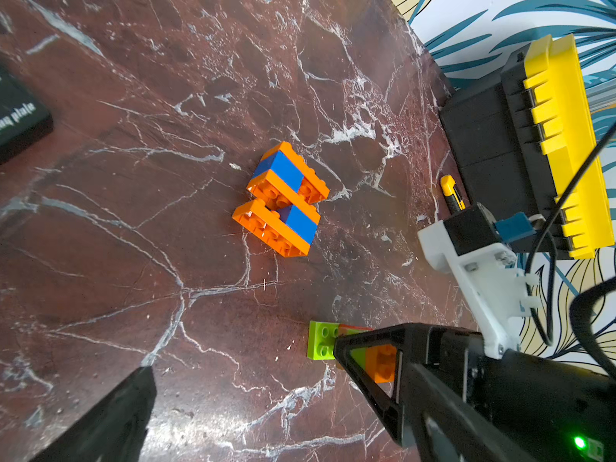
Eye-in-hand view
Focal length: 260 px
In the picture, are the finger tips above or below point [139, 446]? above
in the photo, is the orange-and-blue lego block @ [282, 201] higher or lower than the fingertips higher
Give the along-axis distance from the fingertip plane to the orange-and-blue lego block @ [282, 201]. 0.148 meters
